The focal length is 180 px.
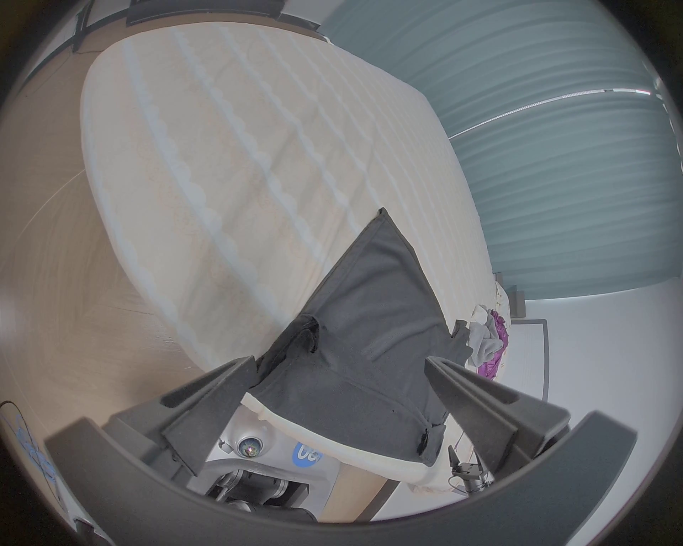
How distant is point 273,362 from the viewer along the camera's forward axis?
6.20 inches

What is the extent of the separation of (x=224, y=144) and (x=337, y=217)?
15.4 centimetres

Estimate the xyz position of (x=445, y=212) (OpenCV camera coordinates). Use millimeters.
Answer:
(333, -191, 523)

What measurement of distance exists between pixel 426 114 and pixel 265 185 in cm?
102.4

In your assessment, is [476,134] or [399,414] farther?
[476,134]

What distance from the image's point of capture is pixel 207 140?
13.3 cm

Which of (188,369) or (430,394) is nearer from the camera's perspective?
(188,369)

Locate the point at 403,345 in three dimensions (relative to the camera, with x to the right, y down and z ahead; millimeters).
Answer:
(106, 122, 289)

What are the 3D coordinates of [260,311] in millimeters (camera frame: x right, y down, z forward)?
(-74, 36, 162)

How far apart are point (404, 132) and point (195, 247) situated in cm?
56.6

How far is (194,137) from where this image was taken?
12.4cm

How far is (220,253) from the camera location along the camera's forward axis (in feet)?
0.470

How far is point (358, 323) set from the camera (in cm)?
23.0

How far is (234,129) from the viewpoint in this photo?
0.494 feet

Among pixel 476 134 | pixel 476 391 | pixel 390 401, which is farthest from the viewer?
pixel 476 134

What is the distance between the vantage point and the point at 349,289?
22.8 centimetres

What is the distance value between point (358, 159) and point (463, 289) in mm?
544

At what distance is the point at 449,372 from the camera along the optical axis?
0.235ft

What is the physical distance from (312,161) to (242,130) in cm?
9.2

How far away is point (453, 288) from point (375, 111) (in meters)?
0.509

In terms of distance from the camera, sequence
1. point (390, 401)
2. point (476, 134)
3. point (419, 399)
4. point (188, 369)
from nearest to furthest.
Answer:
point (188, 369) → point (390, 401) → point (419, 399) → point (476, 134)

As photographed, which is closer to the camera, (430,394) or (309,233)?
(309,233)

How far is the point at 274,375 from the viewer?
0.157m
